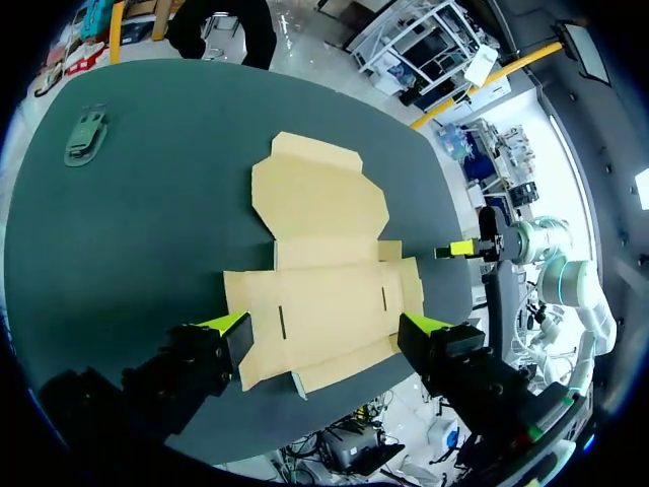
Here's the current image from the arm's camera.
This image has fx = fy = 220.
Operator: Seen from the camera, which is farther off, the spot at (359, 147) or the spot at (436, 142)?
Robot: The spot at (436, 142)
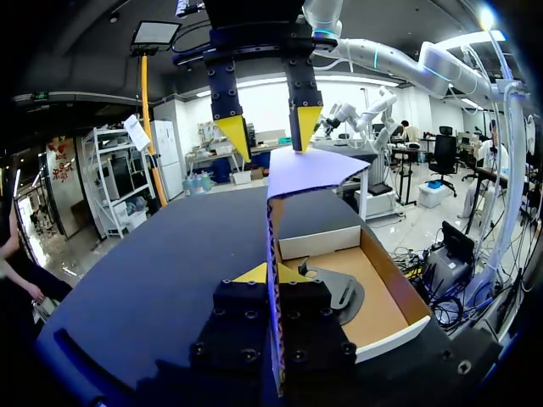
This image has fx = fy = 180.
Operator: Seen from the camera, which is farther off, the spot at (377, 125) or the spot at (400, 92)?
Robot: The spot at (400, 92)
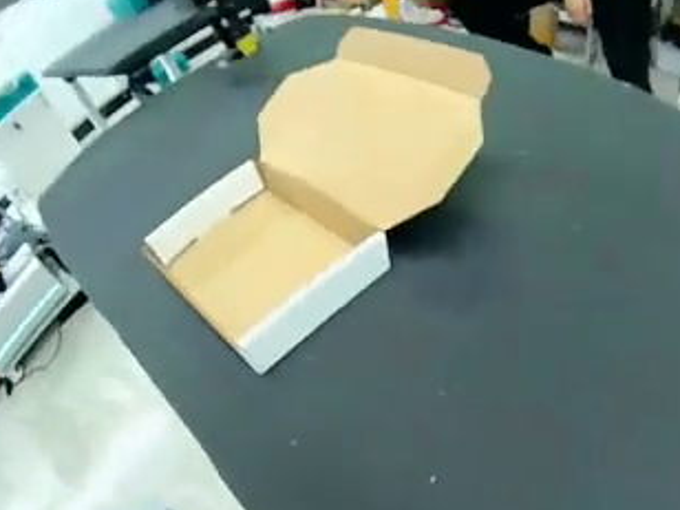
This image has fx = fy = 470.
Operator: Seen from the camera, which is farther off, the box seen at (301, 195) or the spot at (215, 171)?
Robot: The spot at (215, 171)
